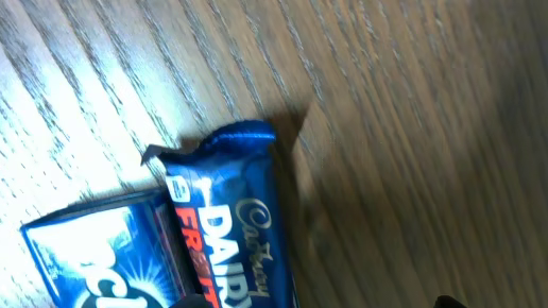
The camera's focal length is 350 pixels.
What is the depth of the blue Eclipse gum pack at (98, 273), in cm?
10.1
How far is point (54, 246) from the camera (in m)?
0.10
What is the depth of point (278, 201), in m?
0.12
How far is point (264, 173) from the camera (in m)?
0.10
